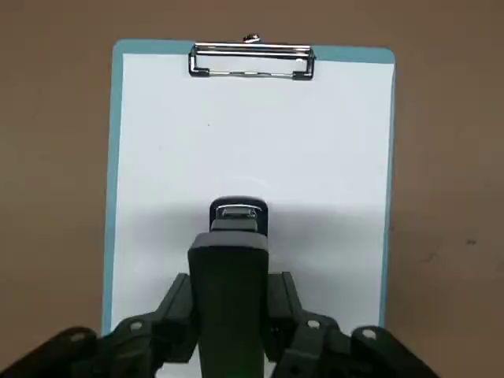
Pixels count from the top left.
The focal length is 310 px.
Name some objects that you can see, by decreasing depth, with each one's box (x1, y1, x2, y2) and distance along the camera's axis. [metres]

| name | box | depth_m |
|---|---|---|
| blue clipboard | [102, 39, 395, 334] | 0.238 |
| white paper sheet | [111, 54, 394, 332] | 0.235 |

